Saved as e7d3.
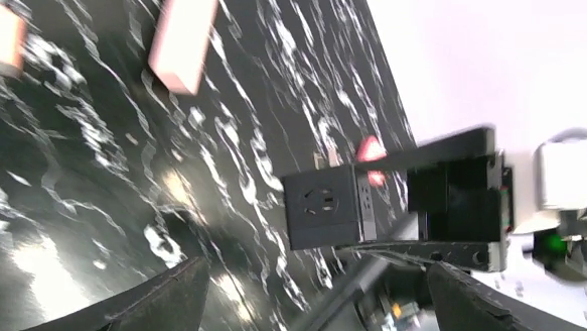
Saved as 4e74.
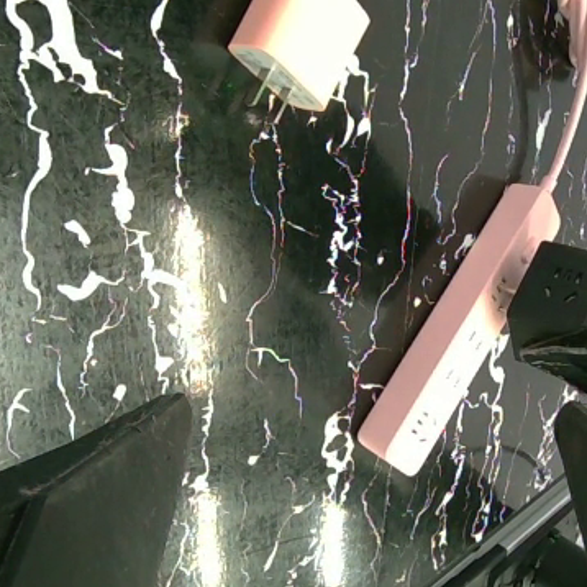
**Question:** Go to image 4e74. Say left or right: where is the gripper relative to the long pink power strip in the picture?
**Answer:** left

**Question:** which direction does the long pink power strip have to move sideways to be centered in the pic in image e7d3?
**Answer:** right

